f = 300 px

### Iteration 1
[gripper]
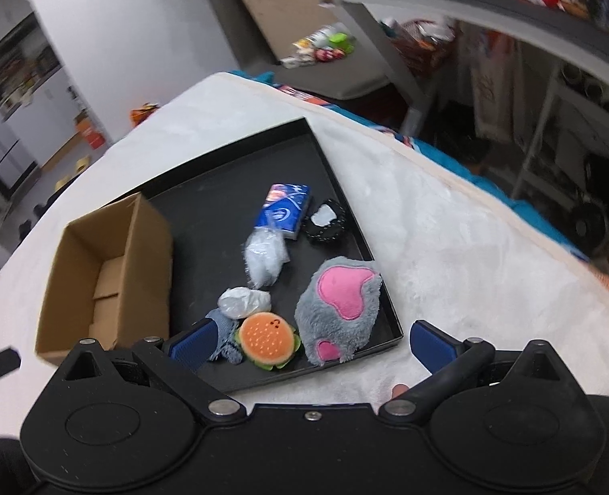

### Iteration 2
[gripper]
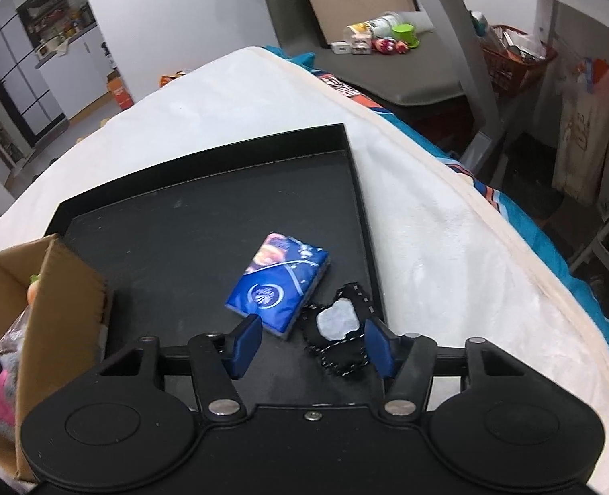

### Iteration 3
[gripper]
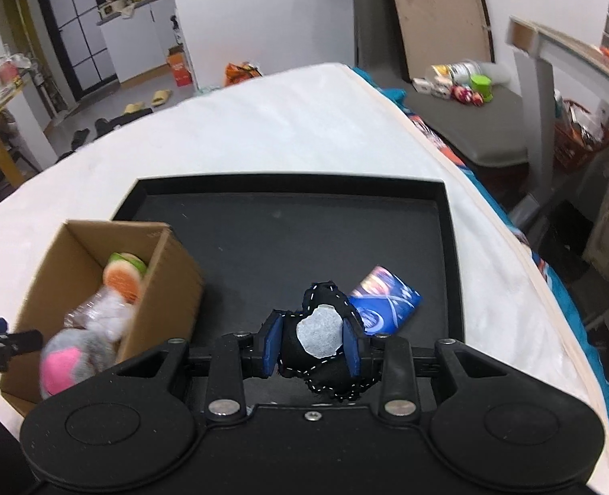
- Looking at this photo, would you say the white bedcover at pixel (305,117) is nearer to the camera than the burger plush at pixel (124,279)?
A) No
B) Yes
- A) No
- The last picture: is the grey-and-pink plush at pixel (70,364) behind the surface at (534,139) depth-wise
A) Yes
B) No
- B) No
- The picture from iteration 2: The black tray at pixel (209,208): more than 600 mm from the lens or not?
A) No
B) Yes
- A) No
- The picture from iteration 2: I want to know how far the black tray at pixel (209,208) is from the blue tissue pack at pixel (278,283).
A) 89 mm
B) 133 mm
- B) 133 mm
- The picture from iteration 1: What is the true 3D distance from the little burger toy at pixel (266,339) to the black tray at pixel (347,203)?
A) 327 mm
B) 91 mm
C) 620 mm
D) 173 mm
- D) 173 mm
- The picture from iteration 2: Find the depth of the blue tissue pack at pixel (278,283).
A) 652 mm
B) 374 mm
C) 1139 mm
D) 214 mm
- D) 214 mm
